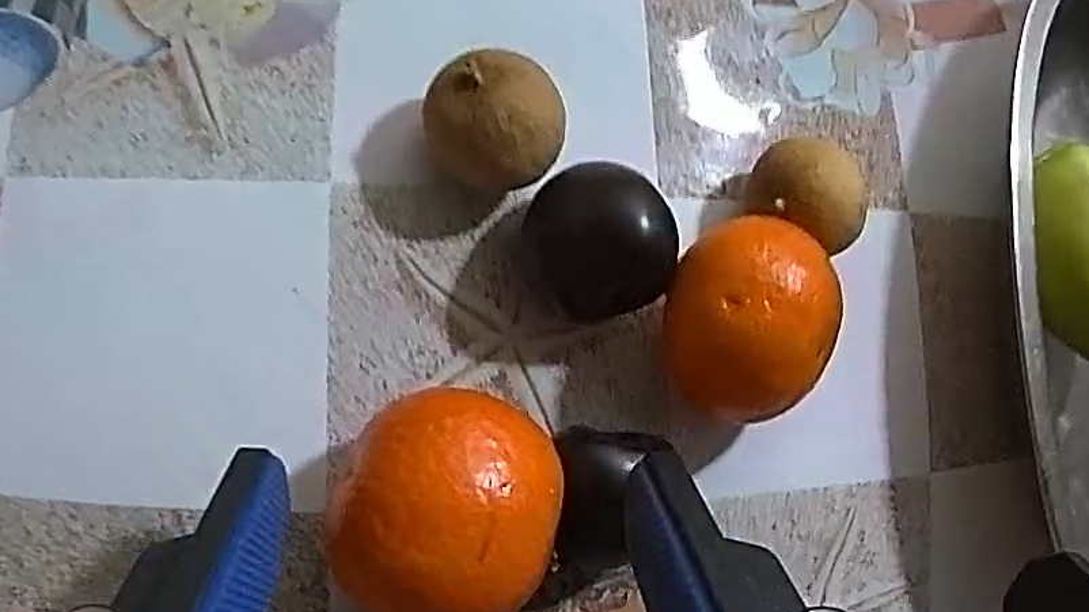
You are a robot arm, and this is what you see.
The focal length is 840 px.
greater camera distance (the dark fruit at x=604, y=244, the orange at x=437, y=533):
The dark fruit
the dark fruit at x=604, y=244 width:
2.5 centimeters
